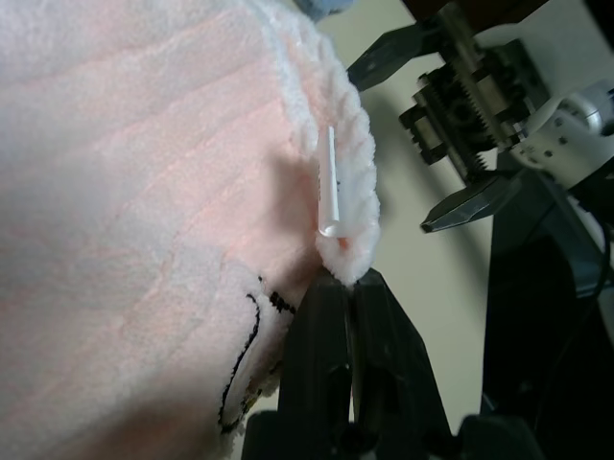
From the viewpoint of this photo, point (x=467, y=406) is two hundred thirty-five millimetres away.
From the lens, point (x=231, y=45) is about one hundred six millimetres away.
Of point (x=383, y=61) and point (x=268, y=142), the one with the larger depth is point (x=383, y=61).
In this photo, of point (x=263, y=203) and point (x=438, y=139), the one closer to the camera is point (x=263, y=203).
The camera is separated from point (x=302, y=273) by one hundred nine millimetres.
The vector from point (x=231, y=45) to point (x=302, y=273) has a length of sixty-eight millimetres.
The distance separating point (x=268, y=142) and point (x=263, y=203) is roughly nineteen millimetres.
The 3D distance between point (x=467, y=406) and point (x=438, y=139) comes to one hundred sixty-five millimetres.
